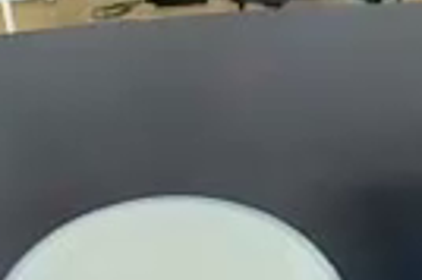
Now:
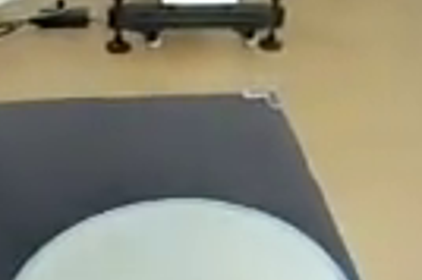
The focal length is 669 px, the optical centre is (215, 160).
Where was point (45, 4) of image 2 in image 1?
out of view
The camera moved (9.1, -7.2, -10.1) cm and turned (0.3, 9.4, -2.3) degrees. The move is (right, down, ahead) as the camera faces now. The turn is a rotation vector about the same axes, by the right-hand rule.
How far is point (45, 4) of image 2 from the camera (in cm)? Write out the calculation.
In image 1: out of view, so can't triangulate
Depth by eye ~ 285.1 cm
